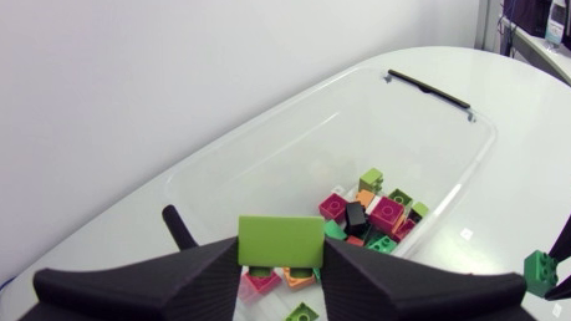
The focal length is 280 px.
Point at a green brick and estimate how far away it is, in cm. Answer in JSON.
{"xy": [281, 240], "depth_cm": 10.2}
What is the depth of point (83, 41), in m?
0.333
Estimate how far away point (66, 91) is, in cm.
35.2
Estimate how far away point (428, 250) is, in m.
0.321
